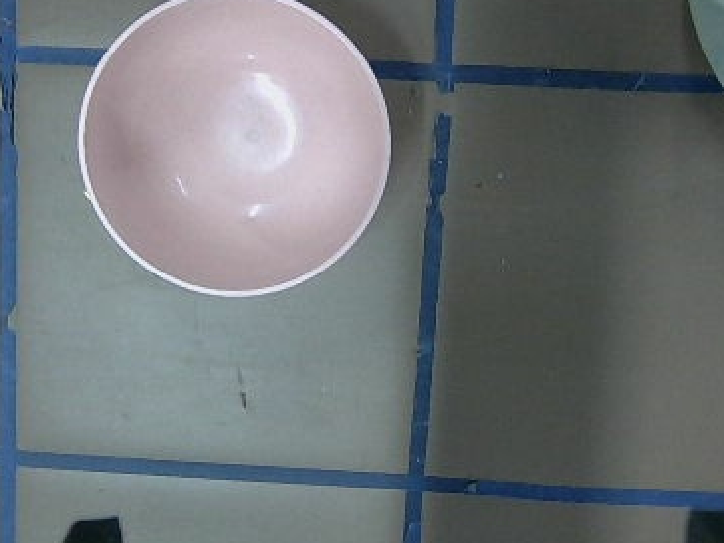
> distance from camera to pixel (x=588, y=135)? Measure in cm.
49.9
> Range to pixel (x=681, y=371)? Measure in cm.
52.9
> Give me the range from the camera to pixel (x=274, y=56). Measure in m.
0.473
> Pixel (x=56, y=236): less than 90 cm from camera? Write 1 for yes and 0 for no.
1
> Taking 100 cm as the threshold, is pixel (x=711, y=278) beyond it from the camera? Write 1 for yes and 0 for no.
0
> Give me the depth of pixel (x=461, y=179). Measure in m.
0.505
